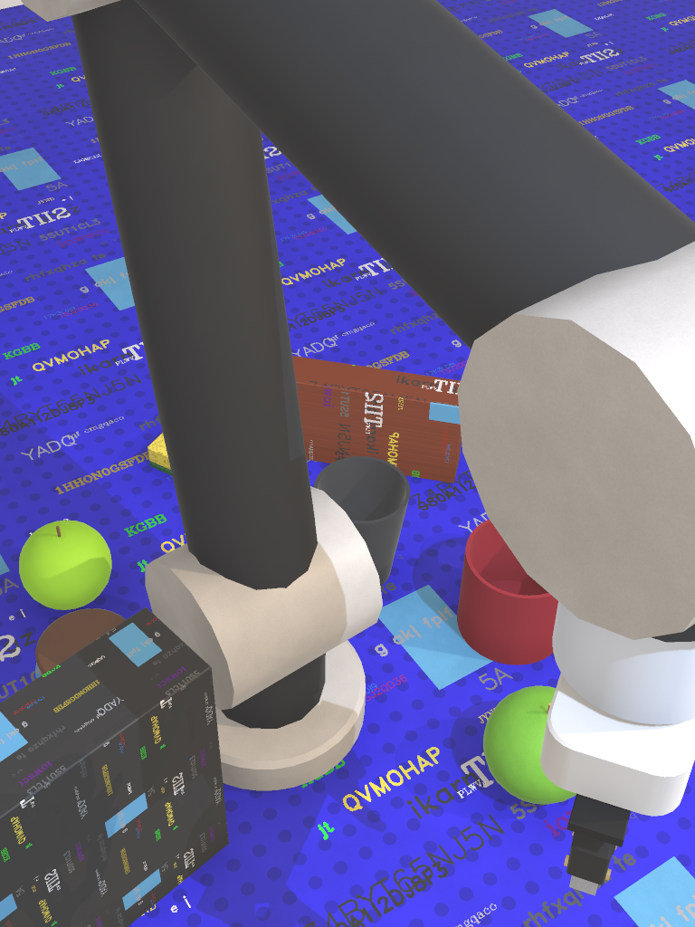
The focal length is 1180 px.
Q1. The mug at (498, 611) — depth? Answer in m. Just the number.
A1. 0.883

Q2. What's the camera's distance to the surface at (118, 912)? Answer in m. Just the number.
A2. 0.742

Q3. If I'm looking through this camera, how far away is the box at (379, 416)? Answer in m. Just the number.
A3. 1.032

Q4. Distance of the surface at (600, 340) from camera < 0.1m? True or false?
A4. False.

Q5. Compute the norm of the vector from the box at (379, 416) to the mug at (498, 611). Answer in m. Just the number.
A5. 0.228

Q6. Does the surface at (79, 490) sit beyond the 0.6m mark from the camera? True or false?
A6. True.

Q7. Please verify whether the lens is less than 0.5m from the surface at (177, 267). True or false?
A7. False.

